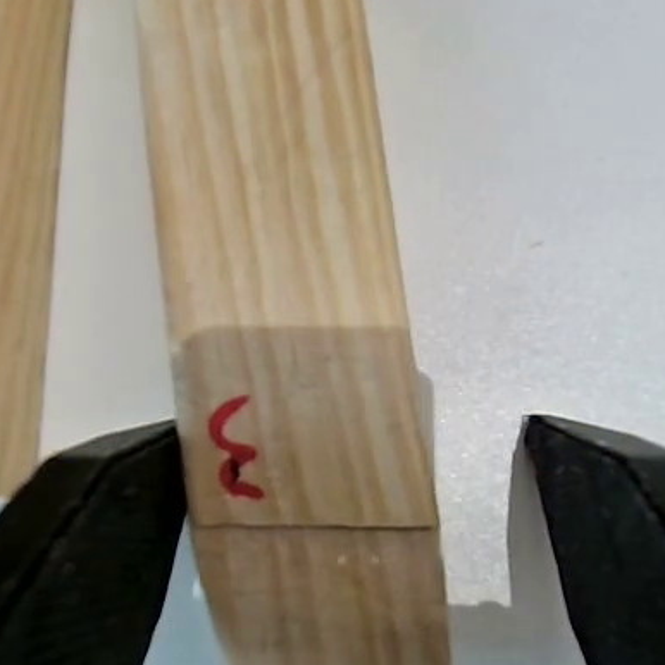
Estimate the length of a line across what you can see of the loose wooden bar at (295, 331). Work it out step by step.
Actual size ≈ 3.9 cm
Edge pixels: (171, 346), (407, 319)
Size in pixels = √((407 − 171)² + (346 − 319)²) = 238 px
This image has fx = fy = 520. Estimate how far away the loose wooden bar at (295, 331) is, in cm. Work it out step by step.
Distance = focal length × actual size ÷ size in pixels = 520 × 3.9 ÷ 238 = 8.5 cm
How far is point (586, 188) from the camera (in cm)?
10.6
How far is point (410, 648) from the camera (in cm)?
8.3
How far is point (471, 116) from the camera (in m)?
0.108
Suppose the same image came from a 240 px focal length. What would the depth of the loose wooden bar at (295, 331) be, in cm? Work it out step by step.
Distance = focal length × actual size ÷ size in pixels = 240 × 3.9 ÷ 238 = 3.9 cm
